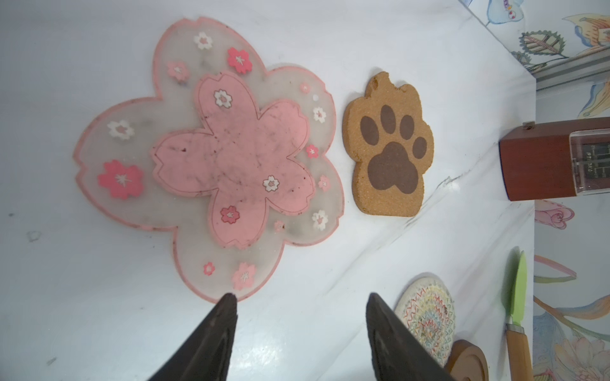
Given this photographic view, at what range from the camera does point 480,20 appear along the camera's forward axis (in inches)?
13.38

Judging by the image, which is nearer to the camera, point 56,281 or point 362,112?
point 56,281

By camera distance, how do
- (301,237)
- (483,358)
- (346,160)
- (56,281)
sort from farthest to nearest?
(483,358) → (346,160) → (301,237) → (56,281)

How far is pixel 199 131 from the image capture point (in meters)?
0.123

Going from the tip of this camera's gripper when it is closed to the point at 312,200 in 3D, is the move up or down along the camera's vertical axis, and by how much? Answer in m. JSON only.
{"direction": "up", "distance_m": 0.041}

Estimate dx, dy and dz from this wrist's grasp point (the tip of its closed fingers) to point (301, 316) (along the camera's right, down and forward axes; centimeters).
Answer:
(0.0, 3.7, 6.0)

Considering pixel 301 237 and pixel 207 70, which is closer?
pixel 207 70

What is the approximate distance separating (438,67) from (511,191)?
0.729 ft

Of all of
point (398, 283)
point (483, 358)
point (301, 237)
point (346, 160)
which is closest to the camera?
point (301, 237)

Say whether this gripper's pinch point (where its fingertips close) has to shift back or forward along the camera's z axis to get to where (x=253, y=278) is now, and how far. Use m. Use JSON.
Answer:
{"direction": "forward", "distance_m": 0.043}

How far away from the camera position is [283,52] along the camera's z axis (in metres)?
0.151

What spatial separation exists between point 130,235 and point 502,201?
44.4cm

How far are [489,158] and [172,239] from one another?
0.388 meters

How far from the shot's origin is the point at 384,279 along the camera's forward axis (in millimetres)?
196

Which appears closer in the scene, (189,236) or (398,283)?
(189,236)

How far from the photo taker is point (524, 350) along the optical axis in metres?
0.294

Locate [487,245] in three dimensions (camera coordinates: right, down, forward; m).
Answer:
(0.256, 0.079, 0.296)

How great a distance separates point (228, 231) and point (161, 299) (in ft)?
0.151

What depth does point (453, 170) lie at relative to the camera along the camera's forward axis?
10.09 inches

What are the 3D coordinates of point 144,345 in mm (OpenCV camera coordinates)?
(-81, 77, 110)

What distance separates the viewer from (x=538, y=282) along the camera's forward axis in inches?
16.69

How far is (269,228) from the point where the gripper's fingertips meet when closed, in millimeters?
58

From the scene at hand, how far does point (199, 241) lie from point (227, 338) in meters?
0.054

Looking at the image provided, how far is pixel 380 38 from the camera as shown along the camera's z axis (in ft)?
0.653

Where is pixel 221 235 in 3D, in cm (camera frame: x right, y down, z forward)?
(-4.8, 2.8, 12.8)

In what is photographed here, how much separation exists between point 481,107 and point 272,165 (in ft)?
1.047

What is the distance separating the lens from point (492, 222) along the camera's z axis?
30.5 centimetres
